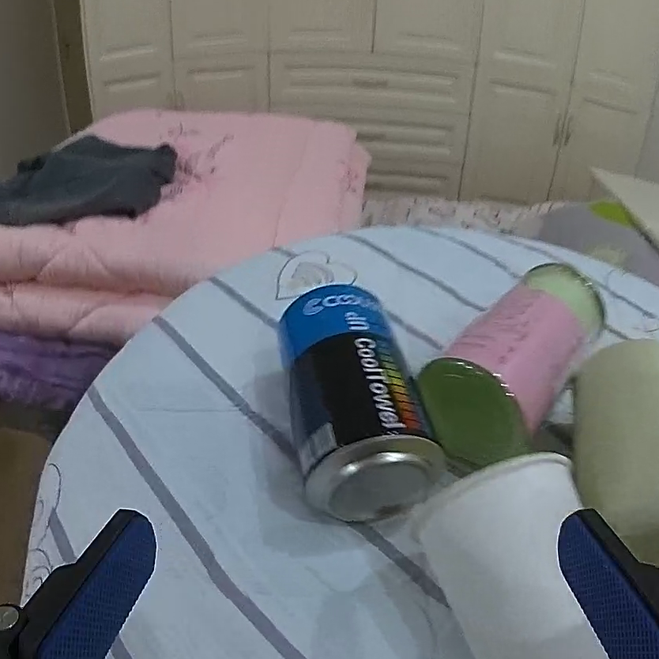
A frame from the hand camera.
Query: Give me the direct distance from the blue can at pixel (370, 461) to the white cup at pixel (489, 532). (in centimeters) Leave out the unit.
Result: 5.5
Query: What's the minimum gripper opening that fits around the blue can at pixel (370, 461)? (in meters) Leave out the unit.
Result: 0.058
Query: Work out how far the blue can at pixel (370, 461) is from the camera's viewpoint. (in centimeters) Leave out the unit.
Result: 19.0
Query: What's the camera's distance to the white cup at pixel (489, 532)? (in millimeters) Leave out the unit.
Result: 159
